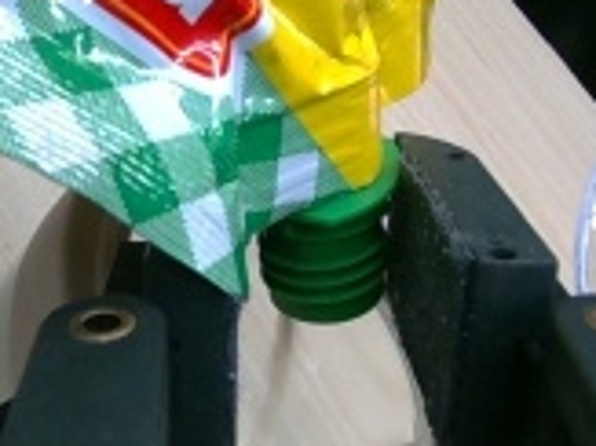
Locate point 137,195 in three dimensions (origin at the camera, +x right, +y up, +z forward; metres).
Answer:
(-0.014, 0.002, 0.069)

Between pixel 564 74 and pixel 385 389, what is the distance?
13.86 inches

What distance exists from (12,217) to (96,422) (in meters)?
0.16

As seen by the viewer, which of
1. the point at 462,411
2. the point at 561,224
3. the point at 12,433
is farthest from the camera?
the point at 561,224

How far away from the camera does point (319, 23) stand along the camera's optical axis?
75 mm

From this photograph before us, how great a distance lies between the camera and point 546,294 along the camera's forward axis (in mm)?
80

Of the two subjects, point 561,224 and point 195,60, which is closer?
point 195,60

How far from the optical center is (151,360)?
67 millimetres

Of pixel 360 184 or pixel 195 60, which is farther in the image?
pixel 360 184

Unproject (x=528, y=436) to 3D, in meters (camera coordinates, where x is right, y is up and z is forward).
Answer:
(0.023, -0.022, 0.085)

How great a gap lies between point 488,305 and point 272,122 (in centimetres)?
2.8

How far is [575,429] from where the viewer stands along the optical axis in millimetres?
70

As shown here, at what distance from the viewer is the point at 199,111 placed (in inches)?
2.75

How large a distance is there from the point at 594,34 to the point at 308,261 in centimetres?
207.0

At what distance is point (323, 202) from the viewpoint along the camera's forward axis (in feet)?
0.31

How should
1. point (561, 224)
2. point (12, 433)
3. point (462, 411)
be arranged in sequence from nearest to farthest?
point (12, 433) → point (462, 411) → point (561, 224)

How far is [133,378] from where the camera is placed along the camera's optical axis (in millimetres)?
65

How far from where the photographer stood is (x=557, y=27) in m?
1.87

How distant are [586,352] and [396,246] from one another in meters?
0.03

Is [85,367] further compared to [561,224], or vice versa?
[561,224]

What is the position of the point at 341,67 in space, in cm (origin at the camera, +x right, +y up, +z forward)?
(0.4, 1.5, 7.8)

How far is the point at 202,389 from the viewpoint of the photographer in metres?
0.08

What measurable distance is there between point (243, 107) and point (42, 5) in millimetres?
21
